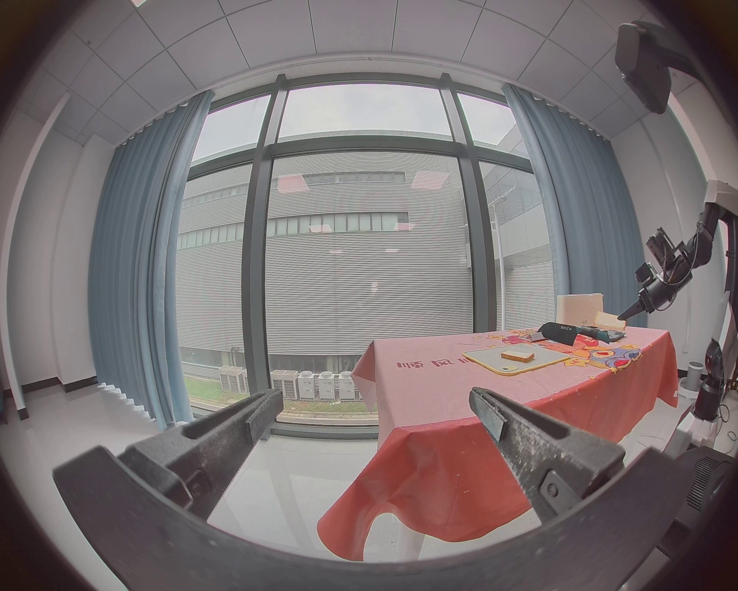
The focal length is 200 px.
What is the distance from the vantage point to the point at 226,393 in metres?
1.18

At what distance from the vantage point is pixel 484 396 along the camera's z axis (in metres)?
0.09

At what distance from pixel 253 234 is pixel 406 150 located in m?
1.19

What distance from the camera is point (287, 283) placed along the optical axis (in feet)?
4.05

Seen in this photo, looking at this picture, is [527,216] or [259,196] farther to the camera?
[527,216]

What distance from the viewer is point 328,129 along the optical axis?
4.075 feet

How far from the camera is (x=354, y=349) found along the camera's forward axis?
1240 mm

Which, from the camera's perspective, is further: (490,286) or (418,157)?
(418,157)

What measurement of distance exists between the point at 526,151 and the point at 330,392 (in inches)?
98.77

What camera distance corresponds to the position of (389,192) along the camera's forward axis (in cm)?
124.6

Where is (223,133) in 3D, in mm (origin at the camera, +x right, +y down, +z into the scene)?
(-1196, -1334, 1130)

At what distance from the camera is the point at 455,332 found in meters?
1.25

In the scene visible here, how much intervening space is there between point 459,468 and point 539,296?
156.6cm

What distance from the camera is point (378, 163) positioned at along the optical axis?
124.3 centimetres

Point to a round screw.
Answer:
(551,490)

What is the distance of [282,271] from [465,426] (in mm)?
1268

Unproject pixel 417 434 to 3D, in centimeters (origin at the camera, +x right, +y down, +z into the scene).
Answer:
(6.2, 17.8, 21.9)
